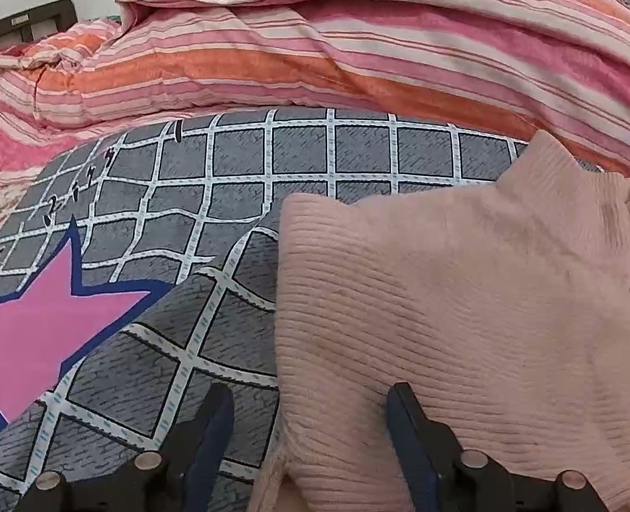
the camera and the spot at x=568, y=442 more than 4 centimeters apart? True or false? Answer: True
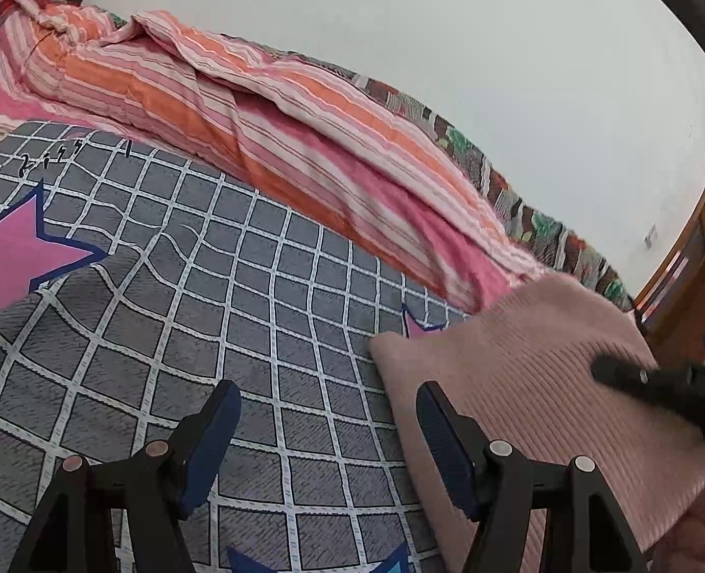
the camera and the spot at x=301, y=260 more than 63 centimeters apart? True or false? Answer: False
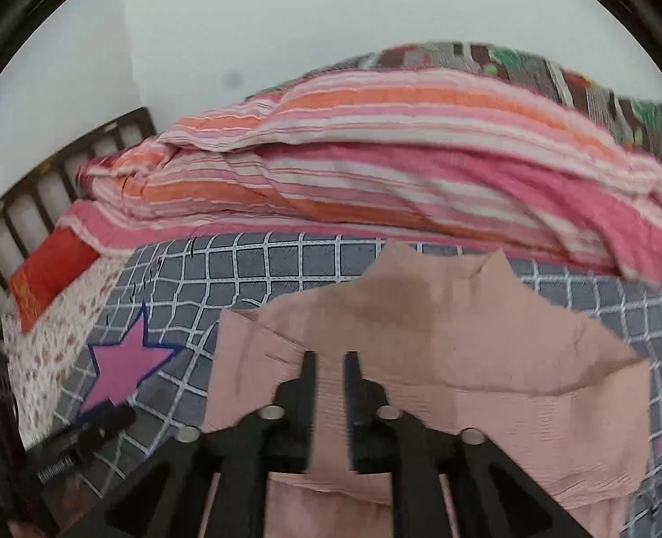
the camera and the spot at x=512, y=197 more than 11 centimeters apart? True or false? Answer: True
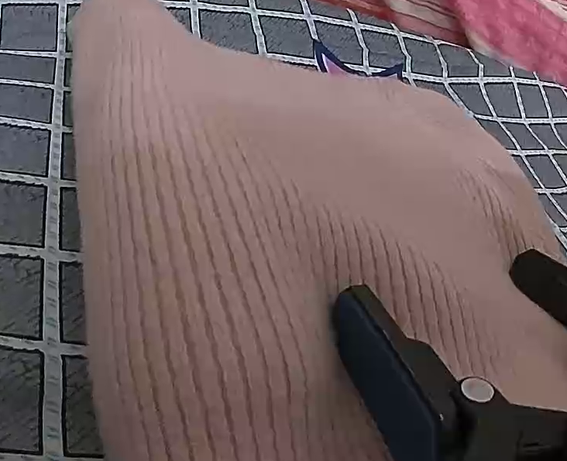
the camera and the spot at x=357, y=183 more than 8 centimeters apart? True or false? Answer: True
